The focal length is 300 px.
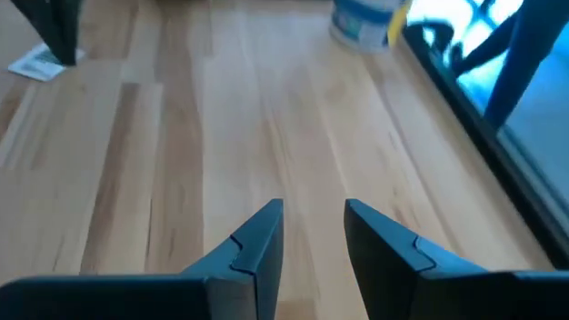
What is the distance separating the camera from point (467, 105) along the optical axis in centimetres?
37.7

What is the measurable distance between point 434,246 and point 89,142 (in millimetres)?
306

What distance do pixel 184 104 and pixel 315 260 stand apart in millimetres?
215

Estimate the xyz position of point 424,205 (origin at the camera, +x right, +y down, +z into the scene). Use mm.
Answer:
(142, 46, 295)

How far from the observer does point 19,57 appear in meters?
0.33

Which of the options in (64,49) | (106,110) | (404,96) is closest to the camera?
(64,49)

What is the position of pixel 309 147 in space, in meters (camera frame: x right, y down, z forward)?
(0.027, -0.013, 0.317)

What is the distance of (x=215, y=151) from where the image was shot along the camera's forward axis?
295 millimetres

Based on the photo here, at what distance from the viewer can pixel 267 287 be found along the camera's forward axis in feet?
0.24

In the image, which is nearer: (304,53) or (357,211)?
(357,211)

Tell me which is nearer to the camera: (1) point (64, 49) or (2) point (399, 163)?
(1) point (64, 49)

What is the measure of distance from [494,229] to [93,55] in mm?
480

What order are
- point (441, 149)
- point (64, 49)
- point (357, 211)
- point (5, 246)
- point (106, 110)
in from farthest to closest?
point (441, 149), point (106, 110), point (64, 49), point (5, 246), point (357, 211)

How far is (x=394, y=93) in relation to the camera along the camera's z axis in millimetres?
393

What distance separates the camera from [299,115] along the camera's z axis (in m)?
0.34

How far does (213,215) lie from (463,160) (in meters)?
0.29

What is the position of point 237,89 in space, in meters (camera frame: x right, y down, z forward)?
(-0.056, -0.084, 0.351)

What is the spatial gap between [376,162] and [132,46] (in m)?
0.33

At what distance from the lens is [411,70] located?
1.412 ft

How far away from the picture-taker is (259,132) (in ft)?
1.04

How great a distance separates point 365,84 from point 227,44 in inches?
7.67

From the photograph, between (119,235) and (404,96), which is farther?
(404,96)

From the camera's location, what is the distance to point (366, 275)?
0.270 ft
